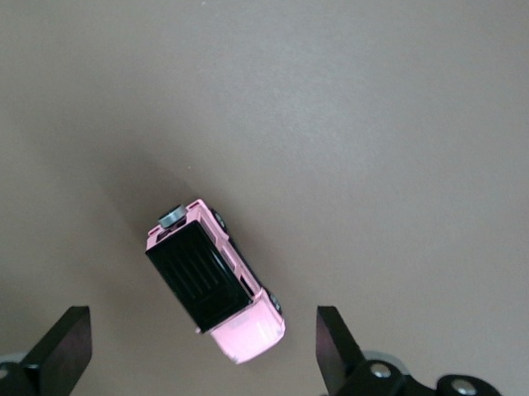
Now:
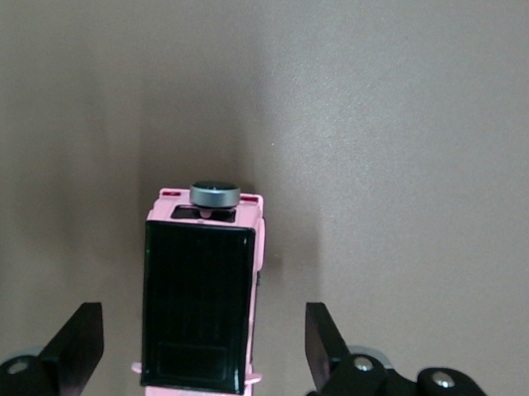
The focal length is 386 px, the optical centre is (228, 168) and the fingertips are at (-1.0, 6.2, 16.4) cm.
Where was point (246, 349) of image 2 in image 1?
[244, 277]
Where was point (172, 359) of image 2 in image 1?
[206, 309]
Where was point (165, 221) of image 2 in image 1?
[154, 246]
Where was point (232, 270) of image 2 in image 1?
[201, 245]
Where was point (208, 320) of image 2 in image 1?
[208, 277]
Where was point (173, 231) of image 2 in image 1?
[160, 247]
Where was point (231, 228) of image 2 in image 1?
[185, 226]
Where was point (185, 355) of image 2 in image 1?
[211, 302]
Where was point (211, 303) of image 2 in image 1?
[203, 268]
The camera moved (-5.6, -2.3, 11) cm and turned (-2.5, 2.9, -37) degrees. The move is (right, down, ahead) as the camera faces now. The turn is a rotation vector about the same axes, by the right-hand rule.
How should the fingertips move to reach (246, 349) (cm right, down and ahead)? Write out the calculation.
Match in image 1: (244, 277)
Lens distortion: small
Without the rotation = (244, 277) rotated by (2.5, -2.9, 37) degrees = (163, 242)
Shift in y = 242 − 349 = -107 px
Pixels from centre = 242 − 168 = 74 px
Depth = (focal length × move down − pixels from centre × move ahead) ÷ shift = (386 × (-2.3) − 74 × 11) ÷ (-107) = (-887.8 − 814) ÷ (-107) = -1701.8 ÷ (-107) = 15.9 cm
Right of the camera = (x − centre x) × depth ÷ focal length = (246 − 228) × 15.9 ÷ 386 = 0.7 cm
Down from the camera = (y − centre y) × depth ÷ focal length = (349 − 168) × 15.9 ÷ 386 = 7.5 cm
From the fingertips = (right, down, depth) − fingertips = (0.7, 7.5, 15.9) − (-1.0, 6.2, 16.4) = (1.7, 1.3, -0.5) cm
Would closing now pinch that exact spot? maybe
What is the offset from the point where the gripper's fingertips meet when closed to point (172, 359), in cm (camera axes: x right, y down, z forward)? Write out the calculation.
Match in image 1: (206, 309)
Lens distortion: small
Without the rotation = (206, 309) rotated by (2.5, -2.9, 37) degrees = (113, 245)
Shift in y = 245 − 359 = -114 px
Pixels from centre = 245 − 168 = 77 px
Depth = (focal length × move down − pixels from centre × move ahead) ÷ shift = (386 × (-2.3) − 77 × 11) ÷ (-114) = (-887.8 − 847) ÷ (-114) = -1734.8 ÷ (-114) = 15.2 cm
Right of the camera = (x − centre x) × depth ÷ focal length = (172 − 228) × 15.2 ÷ 386 = -2.2 cm
Down from the camera = (y − centre y) × depth ÷ focal length = (359 − 168) × 15.2 ÷ 386 = 7.5 cm
From the fingertips = (right, down, depth) − fingertips = (-2.2, 7.5, 15.2) − (-1.0, 6.2, 16.4) = (-1.2, 1.3, -1.2) cm
Would closing now pinch that exact spot? maybe
